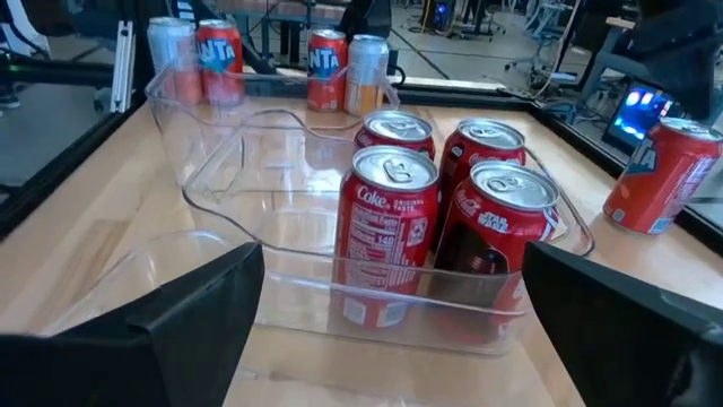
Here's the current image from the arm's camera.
Would the gripper still be short of the orange-red can after advancing 40 cm in the direction it points?
A: Yes
B: No
B
Is the orange-red can leftward or rightward of the gripper?
A: left
B: right
B
